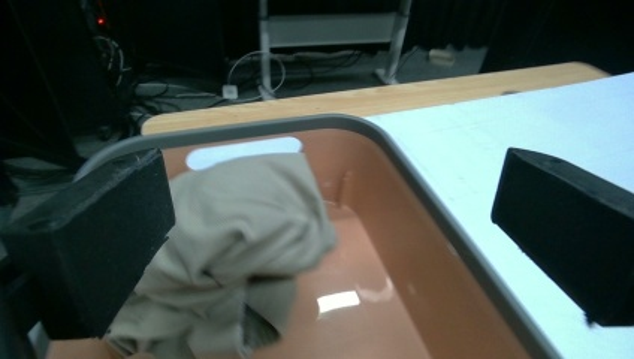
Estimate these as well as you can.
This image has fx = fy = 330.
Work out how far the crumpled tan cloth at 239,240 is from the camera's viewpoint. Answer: 150 mm
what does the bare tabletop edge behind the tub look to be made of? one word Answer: wood
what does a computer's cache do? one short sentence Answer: It keeps recently or often used data close by so it can be fetched faster.
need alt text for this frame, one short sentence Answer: Two black gripper fingers frame a brown tub with a rumpled tan fabric inside.
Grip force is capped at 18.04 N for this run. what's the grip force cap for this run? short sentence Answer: The grip force is capped at 18.04 N.
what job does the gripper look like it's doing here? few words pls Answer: handling cloth in a bin
